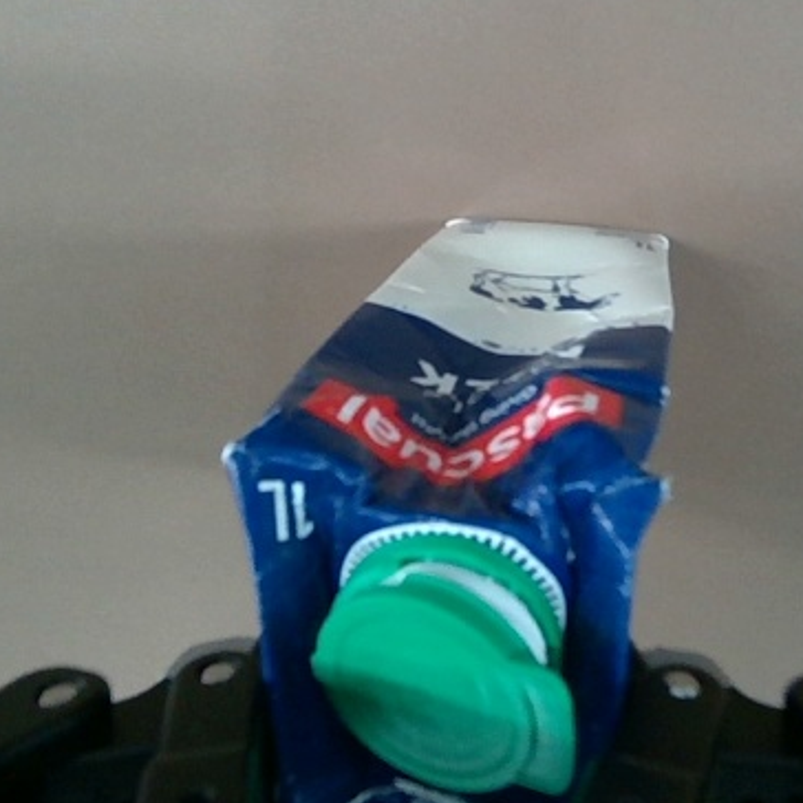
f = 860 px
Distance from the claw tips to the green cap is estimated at 5.9 cm.
